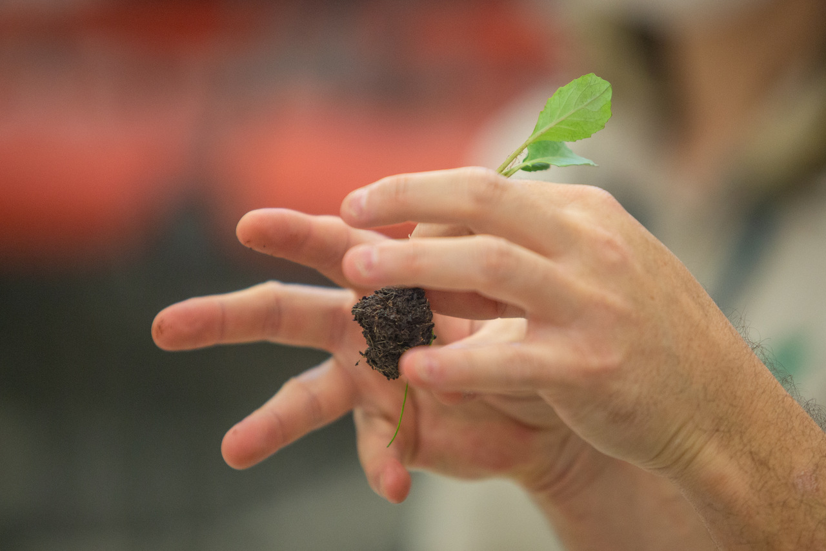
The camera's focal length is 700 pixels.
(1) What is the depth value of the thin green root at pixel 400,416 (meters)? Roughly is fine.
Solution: around 0.29 m
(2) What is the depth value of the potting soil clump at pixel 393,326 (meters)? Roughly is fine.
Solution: around 0.25 m
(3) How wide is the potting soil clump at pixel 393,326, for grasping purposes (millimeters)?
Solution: around 31 mm
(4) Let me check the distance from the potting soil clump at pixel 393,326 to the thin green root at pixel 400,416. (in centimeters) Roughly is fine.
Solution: around 6 cm
